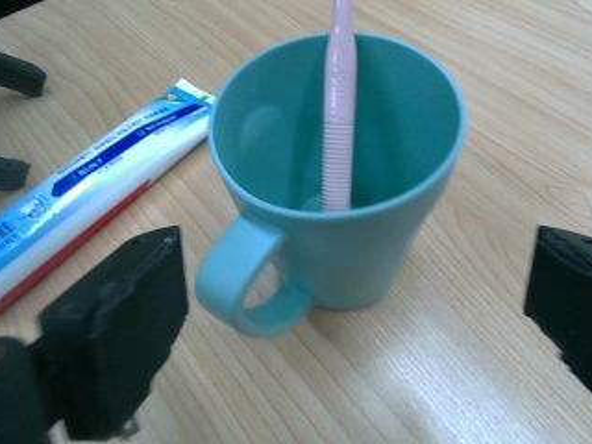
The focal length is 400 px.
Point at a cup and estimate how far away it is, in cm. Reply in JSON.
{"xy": [333, 252], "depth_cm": 13.1}
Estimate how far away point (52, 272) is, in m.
0.23
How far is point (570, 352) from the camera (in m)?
0.08
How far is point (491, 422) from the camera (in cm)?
17.1
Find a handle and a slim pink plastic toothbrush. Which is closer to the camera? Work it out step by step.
Handle: at (246, 246), depth ~ 11.9 cm
Slim pink plastic toothbrush: at (343, 50), depth ~ 15.2 cm
Depths: 11.9 < 15.2
Closer: handle
